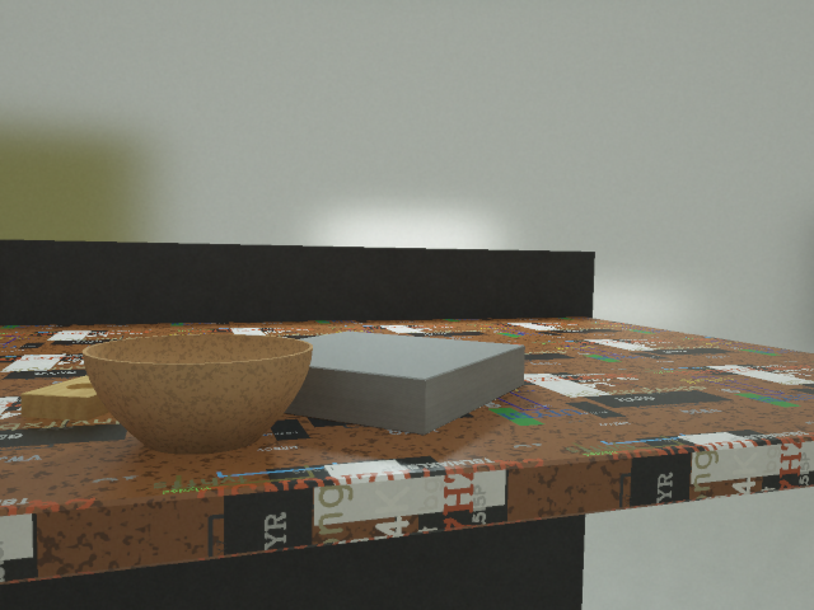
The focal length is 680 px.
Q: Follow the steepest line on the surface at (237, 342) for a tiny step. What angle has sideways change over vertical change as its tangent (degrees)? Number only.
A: 8
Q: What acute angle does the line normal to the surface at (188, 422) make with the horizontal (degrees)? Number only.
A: 34
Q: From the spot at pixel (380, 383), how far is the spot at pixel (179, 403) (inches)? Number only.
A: 4.7
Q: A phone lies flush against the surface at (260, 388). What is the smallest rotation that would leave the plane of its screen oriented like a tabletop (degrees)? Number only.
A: 70
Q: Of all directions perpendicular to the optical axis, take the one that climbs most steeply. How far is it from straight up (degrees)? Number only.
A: 4
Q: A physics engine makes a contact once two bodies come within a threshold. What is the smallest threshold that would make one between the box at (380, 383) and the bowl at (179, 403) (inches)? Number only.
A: 0.5
